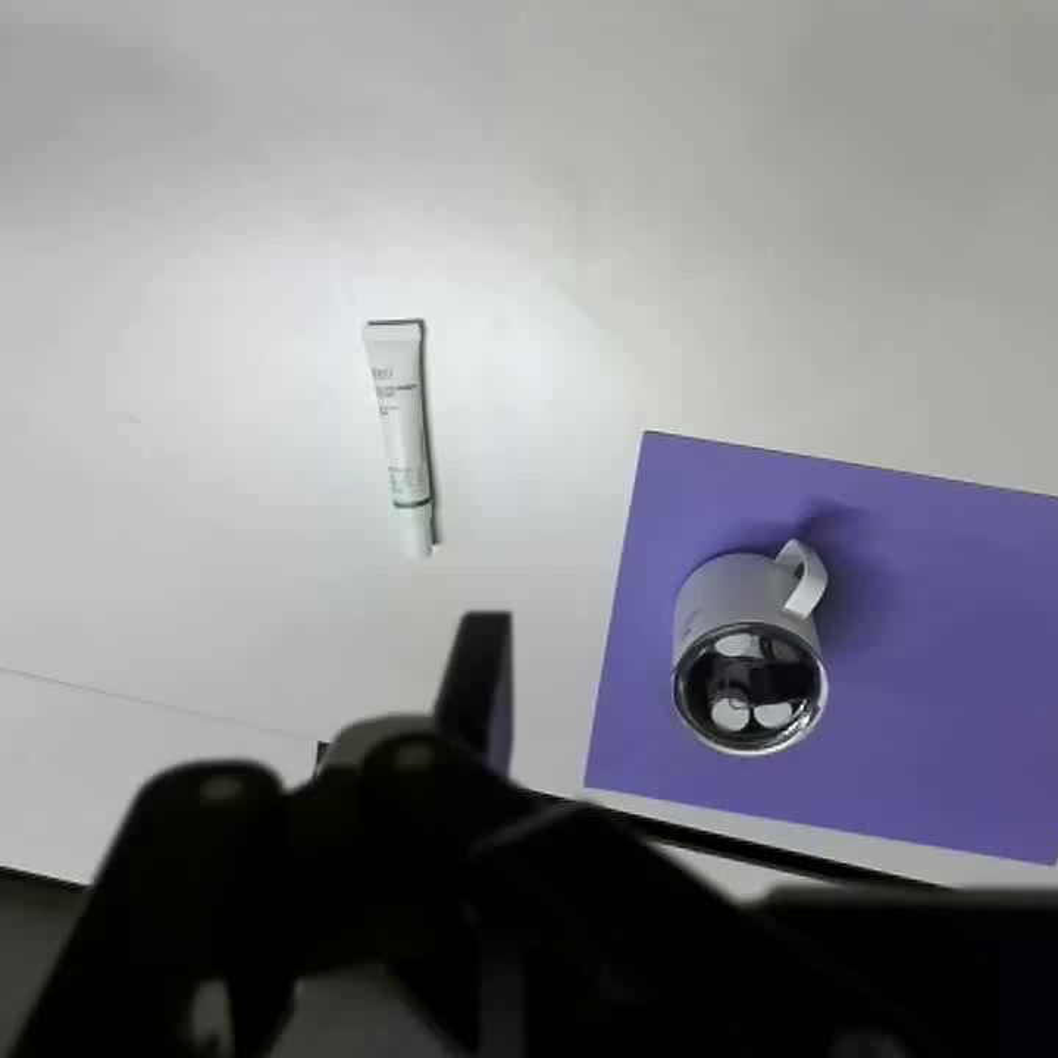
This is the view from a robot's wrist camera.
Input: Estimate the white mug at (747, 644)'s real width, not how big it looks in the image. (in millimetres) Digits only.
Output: 80
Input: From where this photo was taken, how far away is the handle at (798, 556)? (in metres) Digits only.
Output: 0.622
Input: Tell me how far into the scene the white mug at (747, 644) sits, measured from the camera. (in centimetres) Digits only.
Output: 59.4
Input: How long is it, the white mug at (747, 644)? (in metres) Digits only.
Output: 0.117
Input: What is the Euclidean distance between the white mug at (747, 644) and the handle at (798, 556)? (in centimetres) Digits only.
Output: 6.4
